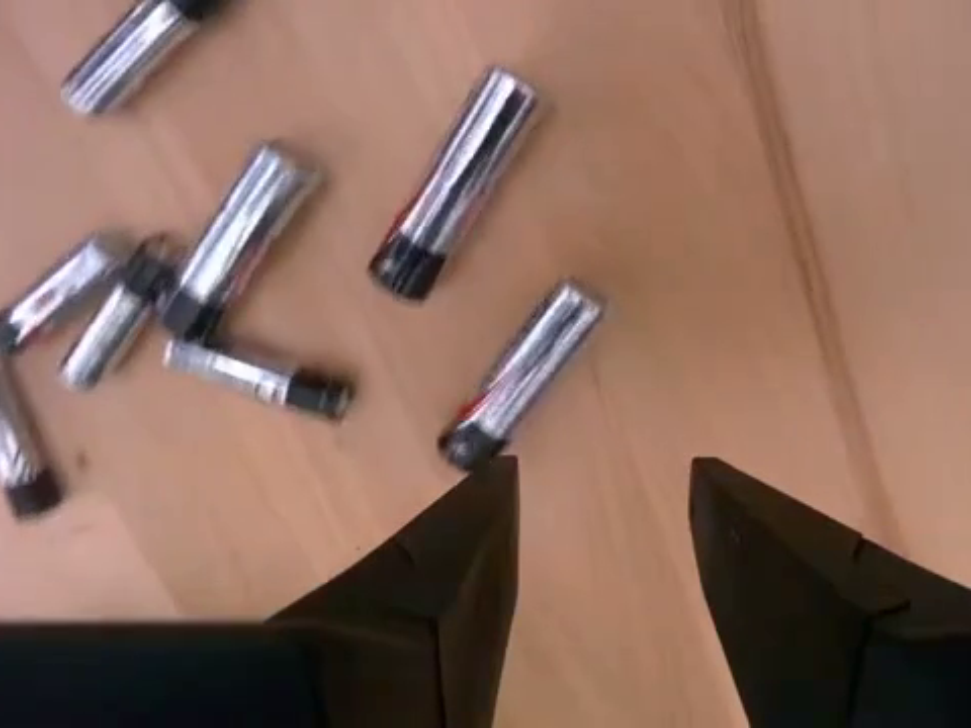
The silvery battery at [90, 265], as compared with the silver Energizer battery at [476, 152], is found further to the left in the image.
Vertical direction in the photo, the silvery battery at [90, 265] to the silver Energizer battery at [476, 152]: up.
